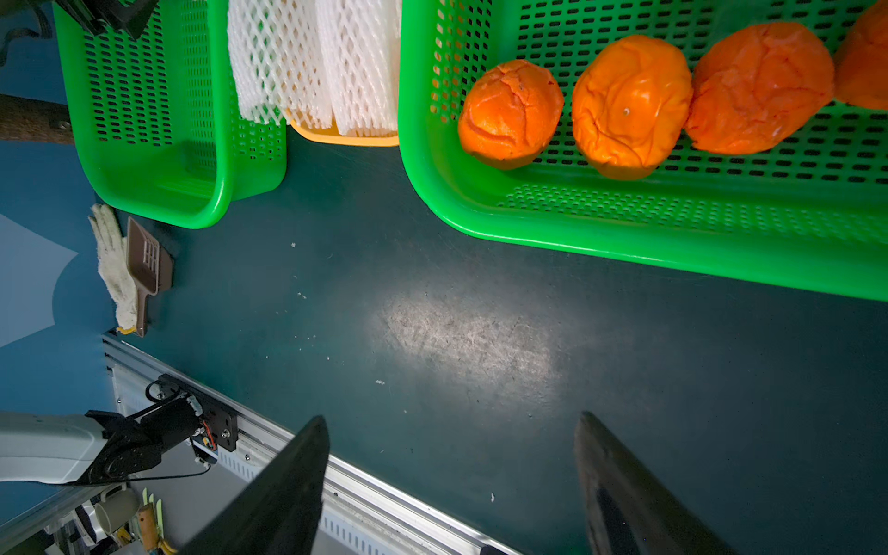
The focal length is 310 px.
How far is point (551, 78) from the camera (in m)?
0.205
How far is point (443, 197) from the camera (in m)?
0.197
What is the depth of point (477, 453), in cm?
33.2
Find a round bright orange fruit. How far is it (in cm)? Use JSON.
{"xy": [630, 99], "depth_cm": 18.1}
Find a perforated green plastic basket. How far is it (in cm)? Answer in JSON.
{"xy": [778, 216], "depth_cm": 18.0}
